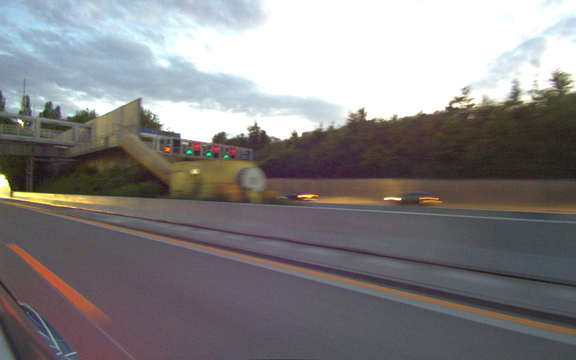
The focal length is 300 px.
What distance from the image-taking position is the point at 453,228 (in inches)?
197

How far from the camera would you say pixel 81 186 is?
28.8 meters

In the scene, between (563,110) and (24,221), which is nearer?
(24,221)

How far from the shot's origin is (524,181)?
1047 inches

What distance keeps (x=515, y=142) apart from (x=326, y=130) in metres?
31.7

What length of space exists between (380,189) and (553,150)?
638 inches

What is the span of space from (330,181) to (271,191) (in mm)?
23422

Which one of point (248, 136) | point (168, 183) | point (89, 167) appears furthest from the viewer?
point (248, 136)

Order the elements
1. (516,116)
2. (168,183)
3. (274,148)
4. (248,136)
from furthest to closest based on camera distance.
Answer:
(248,136), (274,148), (516,116), (168,183)

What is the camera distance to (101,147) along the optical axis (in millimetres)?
25899

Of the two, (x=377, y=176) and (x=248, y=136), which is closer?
(x=377, y=176)

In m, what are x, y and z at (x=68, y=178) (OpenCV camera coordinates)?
(-25.33, -0.09, 35.25)

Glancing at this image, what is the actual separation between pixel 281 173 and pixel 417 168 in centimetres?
2129

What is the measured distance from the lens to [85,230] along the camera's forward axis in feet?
32.3

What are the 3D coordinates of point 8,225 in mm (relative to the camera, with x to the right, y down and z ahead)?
(-10598, 1747, 11530)

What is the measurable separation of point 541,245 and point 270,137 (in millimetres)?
67706

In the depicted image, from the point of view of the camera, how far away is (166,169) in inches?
906

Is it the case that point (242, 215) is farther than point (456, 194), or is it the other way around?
point (456, 194)

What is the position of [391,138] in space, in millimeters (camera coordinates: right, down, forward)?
(15092, -5471, 41754)

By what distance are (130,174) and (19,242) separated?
18.1 m

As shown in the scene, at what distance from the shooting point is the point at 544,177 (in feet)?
88.0

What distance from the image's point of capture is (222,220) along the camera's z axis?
9087 millimetres

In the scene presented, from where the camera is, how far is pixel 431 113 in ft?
140
